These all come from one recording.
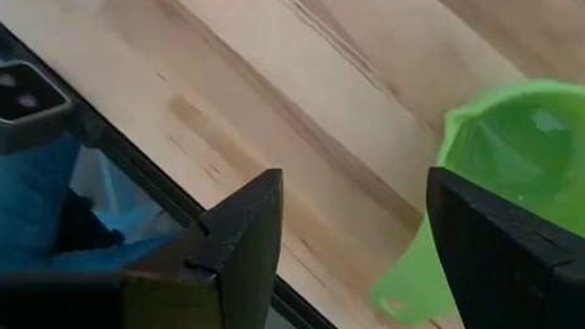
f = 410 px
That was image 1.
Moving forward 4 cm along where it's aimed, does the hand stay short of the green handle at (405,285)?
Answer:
yes
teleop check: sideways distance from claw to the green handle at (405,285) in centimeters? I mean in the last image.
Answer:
2.8 cm right
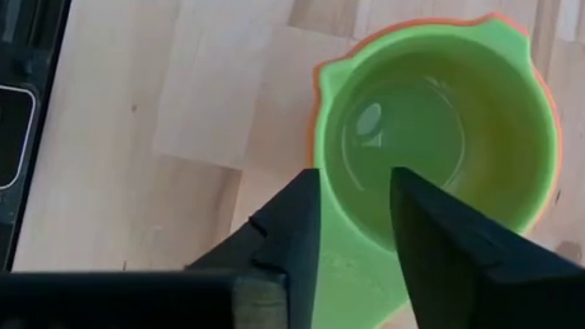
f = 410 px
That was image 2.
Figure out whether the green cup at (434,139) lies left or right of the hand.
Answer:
right
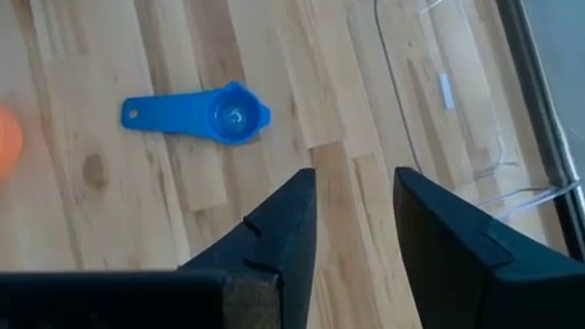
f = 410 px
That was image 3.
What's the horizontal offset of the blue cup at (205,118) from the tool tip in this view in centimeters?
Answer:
11.8 cm left
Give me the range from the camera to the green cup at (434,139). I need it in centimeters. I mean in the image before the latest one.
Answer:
17.6 cm
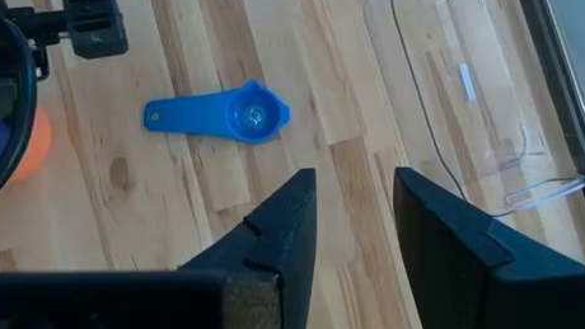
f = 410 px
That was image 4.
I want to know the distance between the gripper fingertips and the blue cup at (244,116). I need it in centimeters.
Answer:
30.0 cm
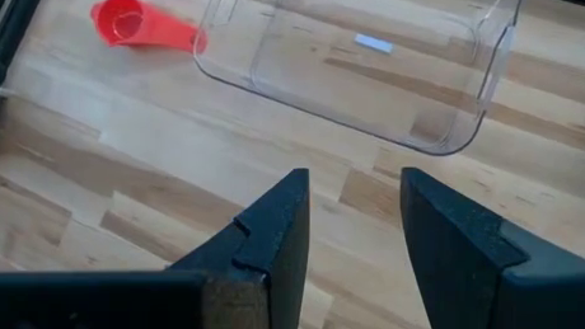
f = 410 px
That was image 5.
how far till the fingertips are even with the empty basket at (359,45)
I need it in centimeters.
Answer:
35.5 cm
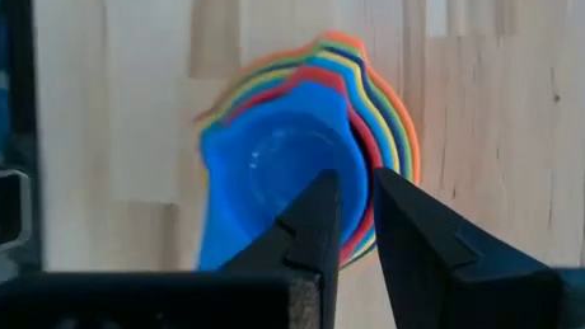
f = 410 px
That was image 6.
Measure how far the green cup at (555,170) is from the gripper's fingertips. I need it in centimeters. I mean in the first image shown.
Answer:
13.8 cm
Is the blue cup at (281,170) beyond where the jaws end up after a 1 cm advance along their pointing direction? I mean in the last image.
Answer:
yes
